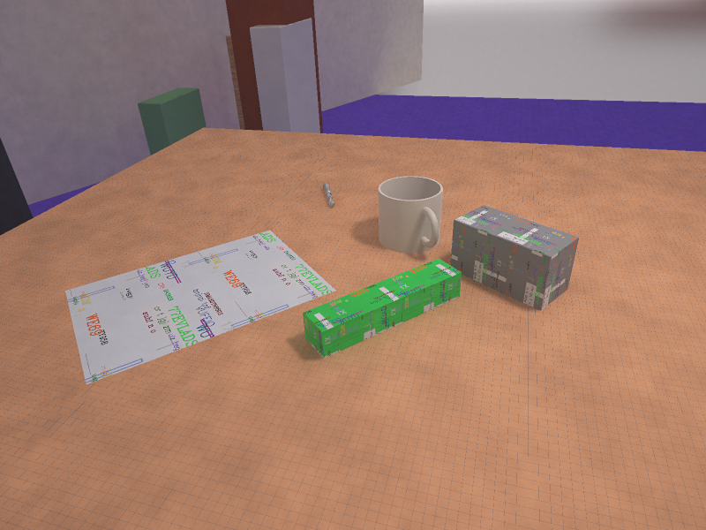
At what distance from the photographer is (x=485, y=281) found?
63.3 cm

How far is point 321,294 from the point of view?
63.4 centimetres

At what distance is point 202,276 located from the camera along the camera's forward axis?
2.244ft

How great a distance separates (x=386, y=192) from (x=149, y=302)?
0.364 m

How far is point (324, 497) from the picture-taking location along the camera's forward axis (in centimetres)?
39.2

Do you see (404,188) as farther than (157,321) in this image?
Yes

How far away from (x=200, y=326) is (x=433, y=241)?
0.317 m

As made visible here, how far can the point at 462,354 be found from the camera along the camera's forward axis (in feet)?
1.731

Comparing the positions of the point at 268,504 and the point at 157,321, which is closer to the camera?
the point at 268,504

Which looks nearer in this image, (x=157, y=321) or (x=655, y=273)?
(x=157, y=321)

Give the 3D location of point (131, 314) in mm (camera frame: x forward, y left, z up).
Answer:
(613, 272, -61)

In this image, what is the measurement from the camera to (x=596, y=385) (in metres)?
0.482

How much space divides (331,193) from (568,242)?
44.4cm

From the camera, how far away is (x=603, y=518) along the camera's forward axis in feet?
1.211

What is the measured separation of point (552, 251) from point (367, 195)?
16.07 inches

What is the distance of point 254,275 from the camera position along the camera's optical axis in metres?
0.681

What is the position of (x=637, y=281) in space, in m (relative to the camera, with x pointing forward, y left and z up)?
(0.631, -0.360, -0.021)
